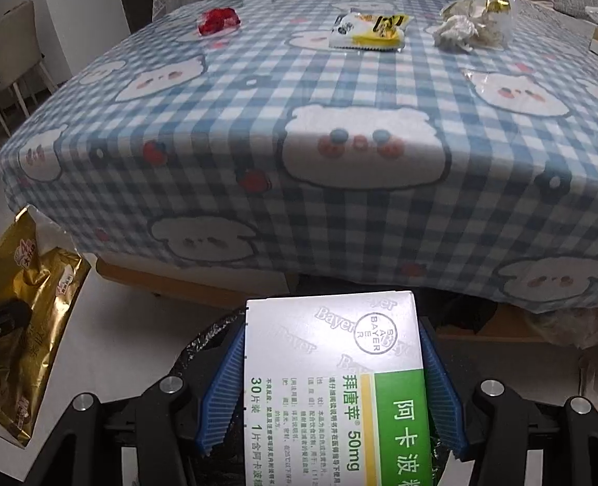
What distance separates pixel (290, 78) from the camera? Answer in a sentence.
Along the camera's viewing axis, pixel (290, 78) is 23.2 cm out.
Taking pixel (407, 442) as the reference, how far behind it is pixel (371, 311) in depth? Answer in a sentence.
From the viewpoint, pixel (371, 311) is farther than pixel (407, 442) by approximately 2.5 cm.
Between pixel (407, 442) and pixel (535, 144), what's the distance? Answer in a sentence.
distance from pixel (407, 442) to pixel (535, 144) is roughly 19.6 cm
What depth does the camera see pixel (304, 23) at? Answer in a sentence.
Pixel (304, 23) lies at roughly 33.7 cm from the camera.
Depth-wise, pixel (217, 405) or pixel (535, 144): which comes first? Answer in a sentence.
Of pixel (535, 144) and pixel (217, 405), the one nearer the lens is pixel (217, 405).
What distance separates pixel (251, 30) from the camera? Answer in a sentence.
From the lens, pixel (251, 30) is about 34.2 cm away.
